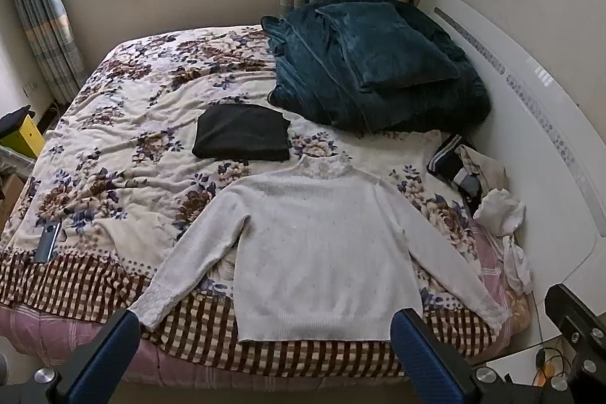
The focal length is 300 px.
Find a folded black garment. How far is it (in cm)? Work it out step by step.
Position in the image: (241, 131)
Opposite edges: (196, 129), (288, 132)
Size in the image = √((288 − 196)² + (132 − 129)²) = 92 px
Real size ≈ 31.5 cm
Depth = focal length × real size / size in the image = 300 × 31.5 / 92 = 102.7 cm
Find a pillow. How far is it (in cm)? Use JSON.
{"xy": [375, 68], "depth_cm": 91.5}
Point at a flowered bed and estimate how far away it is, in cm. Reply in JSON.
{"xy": [124, 162], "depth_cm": 93.8}
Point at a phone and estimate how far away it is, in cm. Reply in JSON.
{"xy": [47, 242], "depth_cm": 77.2}
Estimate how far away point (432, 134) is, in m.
1.011
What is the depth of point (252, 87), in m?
1.149
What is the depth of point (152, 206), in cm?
84.9
